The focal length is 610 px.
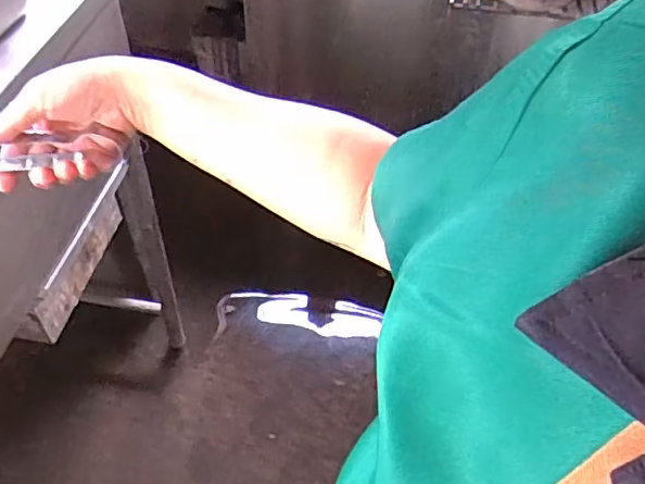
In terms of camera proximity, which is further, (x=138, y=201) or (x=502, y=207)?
(x=138, y=201)

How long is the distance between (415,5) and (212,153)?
1.250 m

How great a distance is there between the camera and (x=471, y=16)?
4.826ft

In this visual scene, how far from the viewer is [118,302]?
160.4 cm

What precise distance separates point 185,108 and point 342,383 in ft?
4.257

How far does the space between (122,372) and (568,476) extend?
1.591 metres

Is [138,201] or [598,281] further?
[138,201]

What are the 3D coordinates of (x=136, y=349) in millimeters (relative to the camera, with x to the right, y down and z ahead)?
(-520, 299, 1679)

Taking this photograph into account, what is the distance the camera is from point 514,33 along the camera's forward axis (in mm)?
1519

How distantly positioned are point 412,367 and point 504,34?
1460 millimetres

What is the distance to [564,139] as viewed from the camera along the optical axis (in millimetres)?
207

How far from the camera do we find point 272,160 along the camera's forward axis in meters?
0.447

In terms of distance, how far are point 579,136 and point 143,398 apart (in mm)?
1575

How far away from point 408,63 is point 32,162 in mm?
1352

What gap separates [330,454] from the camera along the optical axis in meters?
1.501

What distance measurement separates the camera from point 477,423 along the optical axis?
0.224m

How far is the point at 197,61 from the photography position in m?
2.398

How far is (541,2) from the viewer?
4.638ft

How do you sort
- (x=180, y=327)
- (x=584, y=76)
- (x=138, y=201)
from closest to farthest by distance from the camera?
(x=584, y=76) < (x=138, y=201) < (x=180, y=327)

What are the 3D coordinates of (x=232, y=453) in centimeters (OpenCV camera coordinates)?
(-22.0, 51.3, 149.1)

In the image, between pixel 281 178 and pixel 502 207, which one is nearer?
pixel 502 207

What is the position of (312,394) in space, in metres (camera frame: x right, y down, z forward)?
(-0.030, 0.401, 1.626)

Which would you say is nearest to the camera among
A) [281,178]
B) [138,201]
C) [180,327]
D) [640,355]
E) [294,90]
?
[640,355]
